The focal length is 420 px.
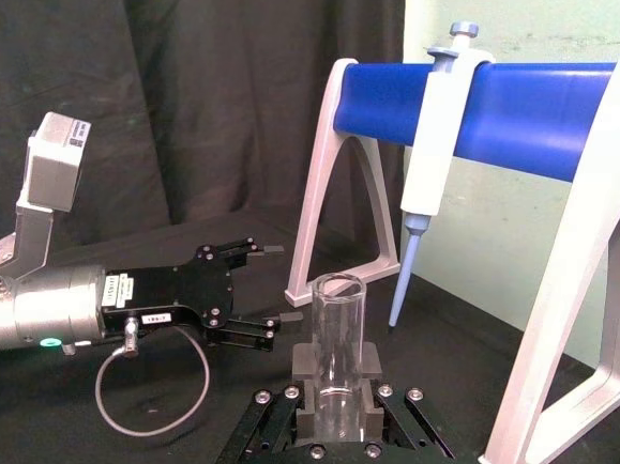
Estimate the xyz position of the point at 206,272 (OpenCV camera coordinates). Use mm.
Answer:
(-86, 33, 349)

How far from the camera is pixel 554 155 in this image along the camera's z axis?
26.1 centimetres

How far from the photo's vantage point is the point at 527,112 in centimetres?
27.5

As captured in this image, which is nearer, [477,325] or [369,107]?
[369,107]

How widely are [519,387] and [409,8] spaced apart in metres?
0.735

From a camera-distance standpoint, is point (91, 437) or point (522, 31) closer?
point (91, 437)

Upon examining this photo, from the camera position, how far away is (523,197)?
73.4 centimetres

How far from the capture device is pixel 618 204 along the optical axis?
0.239 meters

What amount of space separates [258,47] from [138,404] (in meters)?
0.595

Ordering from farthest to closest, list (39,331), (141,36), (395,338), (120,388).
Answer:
(141,36) > (395,338) > (120,388) > (39,331)

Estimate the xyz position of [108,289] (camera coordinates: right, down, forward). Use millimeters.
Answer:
(-153, 43, 316)

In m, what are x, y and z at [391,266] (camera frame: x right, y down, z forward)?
(0.113, 0.048, 0.588)

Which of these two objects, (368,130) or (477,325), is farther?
(477,325)

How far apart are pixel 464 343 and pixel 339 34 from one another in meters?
0.581

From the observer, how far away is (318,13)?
73.9cm

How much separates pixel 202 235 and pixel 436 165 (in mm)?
495

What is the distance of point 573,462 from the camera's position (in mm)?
318

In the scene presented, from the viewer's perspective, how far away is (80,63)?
0.599m

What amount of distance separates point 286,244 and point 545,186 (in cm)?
43.5

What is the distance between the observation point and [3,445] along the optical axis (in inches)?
13.34

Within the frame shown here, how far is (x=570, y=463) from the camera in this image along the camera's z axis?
317 millimetres

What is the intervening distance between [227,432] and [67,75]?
1.788ft

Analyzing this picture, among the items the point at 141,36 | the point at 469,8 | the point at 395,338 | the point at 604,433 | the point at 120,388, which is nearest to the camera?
the point at 604,433
